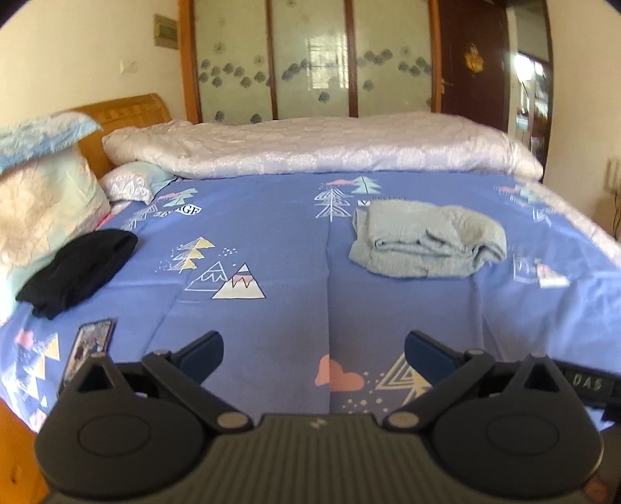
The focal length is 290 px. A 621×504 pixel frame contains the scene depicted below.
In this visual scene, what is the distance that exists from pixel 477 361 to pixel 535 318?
38.6 centimetres

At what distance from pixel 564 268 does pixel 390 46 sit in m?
2.164

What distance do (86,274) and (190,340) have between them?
0.313 m

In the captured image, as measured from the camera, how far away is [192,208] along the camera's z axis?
2.458 feet

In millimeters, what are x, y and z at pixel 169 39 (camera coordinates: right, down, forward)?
(-1153, -1775, 1500)

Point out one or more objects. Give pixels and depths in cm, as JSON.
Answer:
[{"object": "blue printed bedsheet", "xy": [280, 240], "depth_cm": 58.3}, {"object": "pale lilac quilt", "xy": [322, 144], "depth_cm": 105.4}, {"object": "black garment", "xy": [78, 268], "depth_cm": 43.5}, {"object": "wooden headboard", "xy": [124, 113], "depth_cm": 117.4}, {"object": "phone", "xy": [91, 345], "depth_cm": 32.9}]

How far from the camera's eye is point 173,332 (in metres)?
0.371

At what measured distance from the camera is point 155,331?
0.371 meters

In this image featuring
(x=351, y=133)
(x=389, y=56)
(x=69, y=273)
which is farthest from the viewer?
(x=389, y=56)

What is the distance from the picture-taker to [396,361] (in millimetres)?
317

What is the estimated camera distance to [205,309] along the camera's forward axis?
0.414 meters

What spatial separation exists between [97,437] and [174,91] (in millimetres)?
2481

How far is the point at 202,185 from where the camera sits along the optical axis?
0.958m

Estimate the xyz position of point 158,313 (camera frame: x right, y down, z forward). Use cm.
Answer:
(-25.1, 7.4, 40.7)

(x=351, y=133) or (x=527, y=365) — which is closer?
(x=527, y=365)

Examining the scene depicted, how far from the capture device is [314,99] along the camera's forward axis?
6.732 ft

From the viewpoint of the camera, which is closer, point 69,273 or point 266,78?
point 69,273

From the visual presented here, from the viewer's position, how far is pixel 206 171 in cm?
100.0
